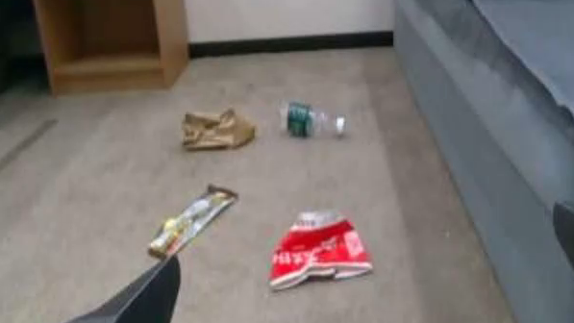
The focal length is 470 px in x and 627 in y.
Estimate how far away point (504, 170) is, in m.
0.635
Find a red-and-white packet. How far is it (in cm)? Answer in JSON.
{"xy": [321, 260], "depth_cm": 76.3}
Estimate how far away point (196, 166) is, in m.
1.095
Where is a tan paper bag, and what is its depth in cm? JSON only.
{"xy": [217, 129], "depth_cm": 116.4}
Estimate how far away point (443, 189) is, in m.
0.962
